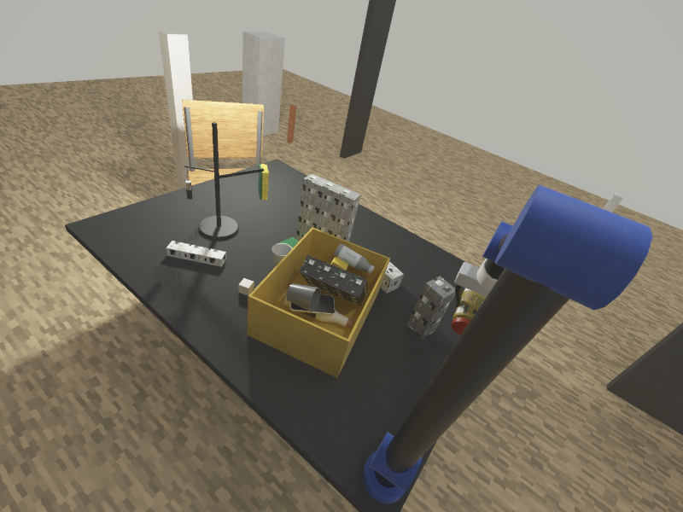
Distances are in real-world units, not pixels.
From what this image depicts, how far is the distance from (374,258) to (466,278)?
0.472 metres

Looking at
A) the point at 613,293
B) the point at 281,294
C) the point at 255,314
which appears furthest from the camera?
the point at 281,294

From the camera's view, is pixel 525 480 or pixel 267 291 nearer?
pixel 267 291

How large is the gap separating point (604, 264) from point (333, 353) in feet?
2.492

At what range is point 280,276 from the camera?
1110 millimetres

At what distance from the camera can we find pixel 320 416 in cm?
90.0

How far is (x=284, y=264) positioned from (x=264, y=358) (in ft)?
0.955

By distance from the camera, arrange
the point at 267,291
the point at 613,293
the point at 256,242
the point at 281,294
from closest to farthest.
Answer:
the point at 613,293, the point at 267,291, the point at 281,294, the point at 256,242

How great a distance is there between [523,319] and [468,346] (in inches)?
3.44

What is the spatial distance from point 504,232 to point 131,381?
62.01 inches

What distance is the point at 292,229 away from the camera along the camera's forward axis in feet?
4.941

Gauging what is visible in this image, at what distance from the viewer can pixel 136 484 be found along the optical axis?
1.215m

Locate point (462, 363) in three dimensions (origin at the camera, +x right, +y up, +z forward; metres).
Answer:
(0.146, -0.130, 0.419)

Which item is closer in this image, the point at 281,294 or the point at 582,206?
the point at 582,206

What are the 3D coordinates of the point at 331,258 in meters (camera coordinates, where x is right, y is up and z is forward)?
(-0.036, -0.011, 1.288)

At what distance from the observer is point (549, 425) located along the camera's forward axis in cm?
169.2

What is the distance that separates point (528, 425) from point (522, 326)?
169.0 cm

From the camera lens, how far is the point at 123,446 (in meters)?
1.295

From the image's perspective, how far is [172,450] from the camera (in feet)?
4.318

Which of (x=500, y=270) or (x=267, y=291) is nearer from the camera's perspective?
(x=500, y=270)

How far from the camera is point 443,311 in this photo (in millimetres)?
1119

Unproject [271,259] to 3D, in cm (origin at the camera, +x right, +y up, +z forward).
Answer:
(-27.0, -1.5, 133.2)

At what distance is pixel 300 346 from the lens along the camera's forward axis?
978 mm
